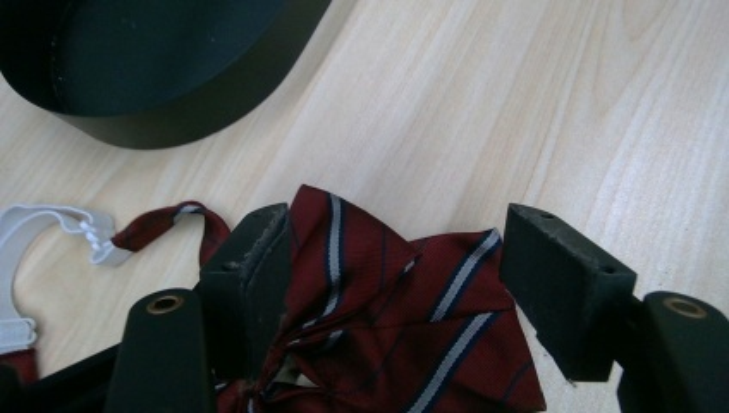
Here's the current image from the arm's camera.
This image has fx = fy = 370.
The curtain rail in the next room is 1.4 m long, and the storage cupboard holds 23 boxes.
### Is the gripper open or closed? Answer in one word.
Open

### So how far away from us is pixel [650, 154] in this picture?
14.3 cm

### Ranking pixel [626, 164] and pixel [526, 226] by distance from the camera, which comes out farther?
Pixel [626, 164]

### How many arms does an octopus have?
An octopus has eight arms.

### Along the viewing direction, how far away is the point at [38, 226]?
17.5 cm

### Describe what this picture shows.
A robot gripper's black jaws are on either side of a dark red striped bow tie on a pale wood-grain surface, with a dark container nearby.

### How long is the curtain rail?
The curtain rail is 1.4 m long.

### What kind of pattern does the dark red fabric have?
It has diagonal stripes in light grey and navy blue.

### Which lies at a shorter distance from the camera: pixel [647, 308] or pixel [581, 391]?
Pixel [647, 308]

